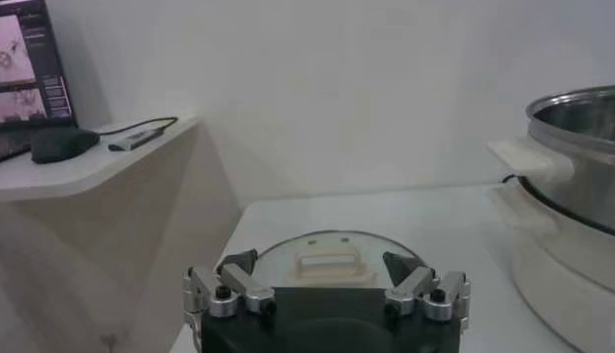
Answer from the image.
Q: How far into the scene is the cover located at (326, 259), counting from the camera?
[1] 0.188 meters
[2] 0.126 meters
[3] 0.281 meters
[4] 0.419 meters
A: 4
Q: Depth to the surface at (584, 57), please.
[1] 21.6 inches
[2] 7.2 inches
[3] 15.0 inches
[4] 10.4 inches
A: 1
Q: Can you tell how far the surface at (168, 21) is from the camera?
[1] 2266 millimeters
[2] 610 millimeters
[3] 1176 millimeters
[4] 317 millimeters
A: 2
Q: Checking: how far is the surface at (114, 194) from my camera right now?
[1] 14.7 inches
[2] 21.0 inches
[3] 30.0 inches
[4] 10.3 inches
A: 3
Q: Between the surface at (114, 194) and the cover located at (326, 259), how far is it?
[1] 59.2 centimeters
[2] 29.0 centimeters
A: 1
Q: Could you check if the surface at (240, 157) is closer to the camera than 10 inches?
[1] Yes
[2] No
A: 2
